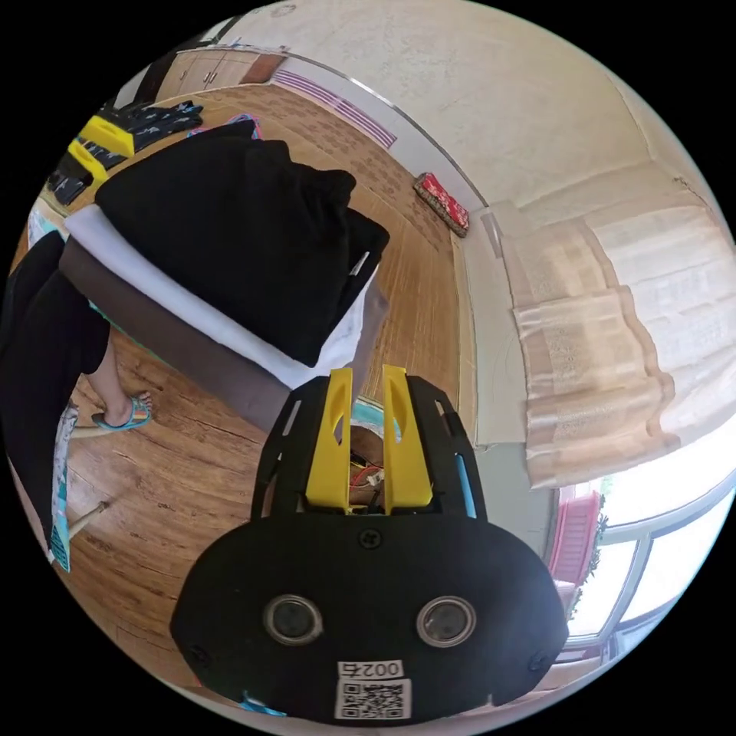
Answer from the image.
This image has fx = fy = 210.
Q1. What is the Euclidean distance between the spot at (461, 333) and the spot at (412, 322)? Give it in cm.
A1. approximately 32.0 centimeters

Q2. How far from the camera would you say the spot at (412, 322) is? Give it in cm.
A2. approximately 62.7 centimeters

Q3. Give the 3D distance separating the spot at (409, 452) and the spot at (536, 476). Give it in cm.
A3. approximately 83.7 centimeters

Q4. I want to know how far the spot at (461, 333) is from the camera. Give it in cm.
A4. approximately 82.8 centimeters

